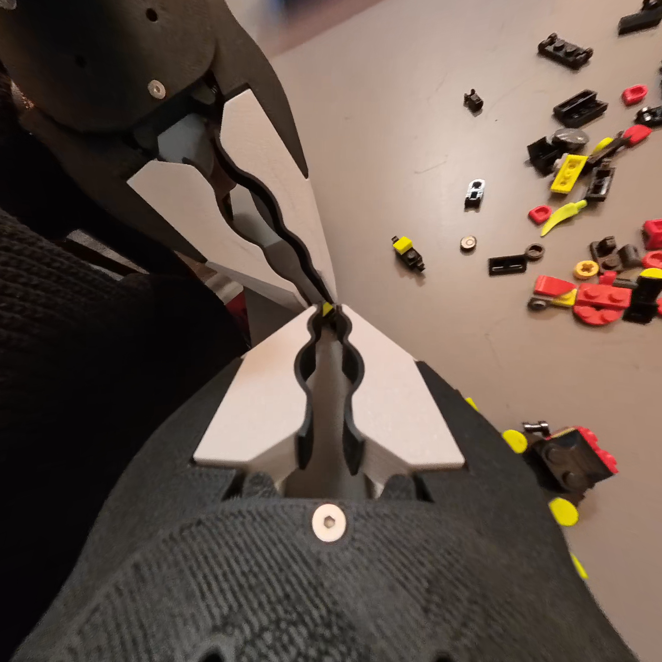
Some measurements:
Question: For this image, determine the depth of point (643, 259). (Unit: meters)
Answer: 0.118 m

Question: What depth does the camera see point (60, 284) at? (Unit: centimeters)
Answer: 12.2 cm

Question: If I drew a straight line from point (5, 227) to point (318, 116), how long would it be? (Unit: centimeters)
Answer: 21.0 cm

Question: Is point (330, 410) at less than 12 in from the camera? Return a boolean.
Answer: true

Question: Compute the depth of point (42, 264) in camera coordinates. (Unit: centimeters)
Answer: 11.7 cm

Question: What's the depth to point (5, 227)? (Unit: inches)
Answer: 4.4 in

